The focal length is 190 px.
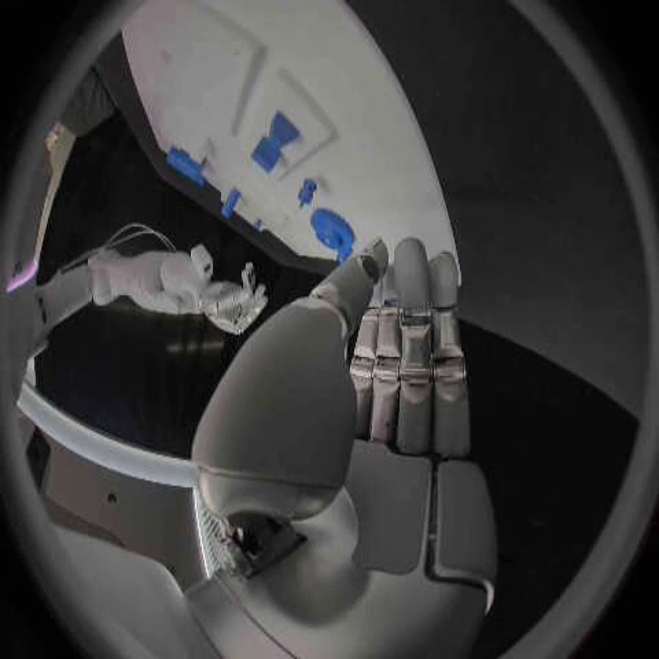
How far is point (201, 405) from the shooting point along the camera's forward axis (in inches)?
52.89

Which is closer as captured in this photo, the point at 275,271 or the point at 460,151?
the point at 460,151

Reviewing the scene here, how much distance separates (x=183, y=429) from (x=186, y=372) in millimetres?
503

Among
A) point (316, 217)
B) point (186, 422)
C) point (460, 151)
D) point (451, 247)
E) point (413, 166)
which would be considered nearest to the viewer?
point (460, 151)

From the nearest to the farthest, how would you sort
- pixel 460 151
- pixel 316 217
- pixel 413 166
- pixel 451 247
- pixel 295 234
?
pixel 460 151, pixel 413 166, pixel 451 247, pixel 316 217, pixel 295 234

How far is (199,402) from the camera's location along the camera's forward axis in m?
1.33

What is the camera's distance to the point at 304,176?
0.17m

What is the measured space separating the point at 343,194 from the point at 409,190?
0.07 m

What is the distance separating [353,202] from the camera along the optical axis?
0.550 feet

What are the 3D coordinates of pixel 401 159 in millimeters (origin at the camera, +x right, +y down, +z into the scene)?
(46, -91, 99)

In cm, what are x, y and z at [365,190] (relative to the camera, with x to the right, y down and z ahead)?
(3.0, -9.9, 14.4)

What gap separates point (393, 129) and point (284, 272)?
1319mm

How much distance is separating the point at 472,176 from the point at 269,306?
133.5 centimetres

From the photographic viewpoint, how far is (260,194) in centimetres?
23.9

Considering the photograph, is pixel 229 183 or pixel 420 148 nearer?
pixel 420 148

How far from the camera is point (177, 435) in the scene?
126.9 cm

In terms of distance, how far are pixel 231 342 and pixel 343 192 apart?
1464 mm

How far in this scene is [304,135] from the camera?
4.21 inches

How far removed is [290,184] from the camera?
0.19 meters

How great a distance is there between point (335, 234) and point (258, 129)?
0.415 feet

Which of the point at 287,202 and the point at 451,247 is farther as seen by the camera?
the point at 287,202

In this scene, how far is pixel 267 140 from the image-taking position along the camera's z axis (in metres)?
0.12

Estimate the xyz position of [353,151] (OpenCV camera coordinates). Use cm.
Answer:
(1.6, -10.5, 11.2)
